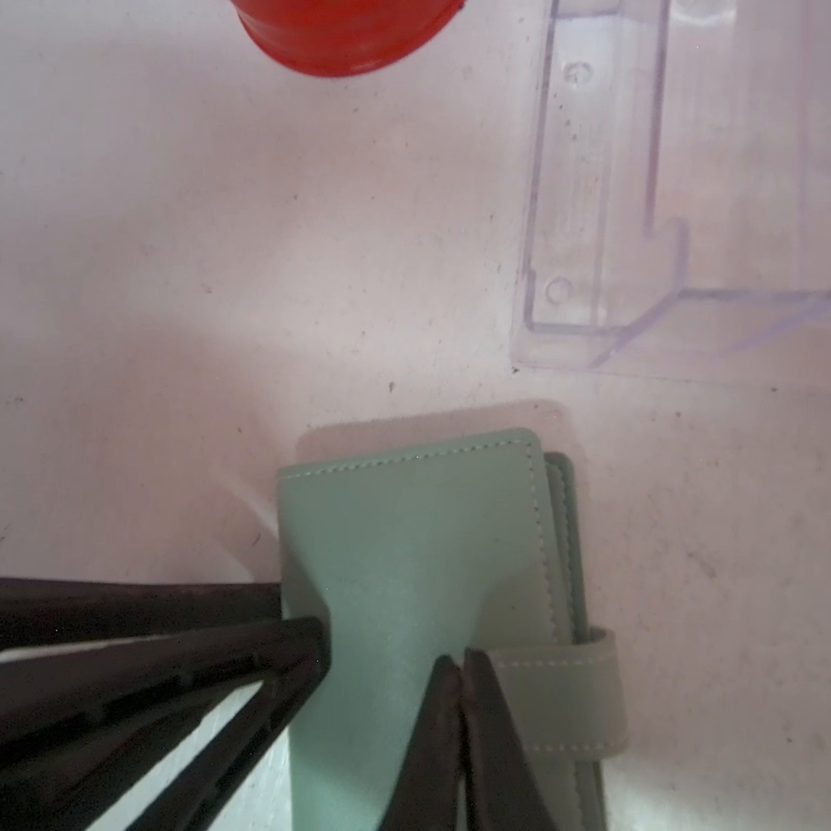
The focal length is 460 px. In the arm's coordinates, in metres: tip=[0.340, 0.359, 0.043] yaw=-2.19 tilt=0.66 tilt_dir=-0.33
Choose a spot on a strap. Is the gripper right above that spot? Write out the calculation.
Strap: at (559, 690)
Where the gripper would land: (474, 638)
Error right in the image ≈ 0.022 m
Error up in the image ≈ -0.004 m
Image right, in the arm's axes = (cos(yaw), sin(yaw)) = (cos(-2.19), sin(-2.19)) = (-0.580, -0.814)
Image up, in the arm's axes = (-sin(yaw), cos(yaw)) = (0.814, -0.580)
Move = error right * image right + error up * image up = 0.022 * (-0.580, -0.814) + (-0.004) * (0.814, -0.580) = (-0.016, -0.016) m
Goal = tip + move = (0.340, 0.359) + (-0.016, -0.016) = (0.324, 0.343) m
Distance to move = sqrt((-0.016)^2 + (-0.016)^2) = 0.023 m
Lined up (within 0.02 m)? 0.023 >= 0.02, so no
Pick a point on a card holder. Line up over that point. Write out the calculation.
Card holder: at (415, 548)
Where the gripper would land: (474, 638)
Error right in the image ≈ -0.011 m
Error up in the image ≈ 0.023 m
Image right, in the arm's axes = (cos(yaw), sin(yaw)) = (cos(-2.19), sin(-2.19)) = (-0.580, -0.814)
Image up, in the arm's axes = (-sin(yaw), cos(yaw)) = (0.814, -0.580)
Move = error right * image right + error up * image up = -0.011 * (-0.580, -0.814) + 0.023 * (0.814, -0.580) = (0.025, -0.004) m
Goal = tip + move = (0.340, 0.359) + (0.025, -0.004) = (0.365, 0.355) m
Distance to move = sqrt(0.025^2 + (-0.004)^2) = 0.025 m
Already lined up (within 0.02 m)? 0.025 >= 0.02, so no
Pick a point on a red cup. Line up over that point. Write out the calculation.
Red cup: at (343, 35)
Where the gripper would land: (474, 638)
Error right in the image ≈ -0.034 m
Error up in the image ≈ 0.162 m
Image right, in the arm's axes = (cos(yaw), sin(yaw)) = (cos(-2.19), sin(-2.19)) = (-0.580, -0.814)
Image up, in the arm's axes = (-sin(yaw), cos(yaw)) = (0.814, -0.580)
Move = error right * image right + error up * image up = -0.034 * (-0.580, -0.814) + 0.162 * (0.814, -0.580) = (0.152, -0.066) m
Goal = tip + move = (0.340, 0.359) + (0.152, -0.066) = (0.492, 0.293) m
Distance to move = sqrt(0.152^2 + (-0.066)^2) = 0.166 m
Already lined up (within 0.02 m)? 0.166 >= 0.02, so no
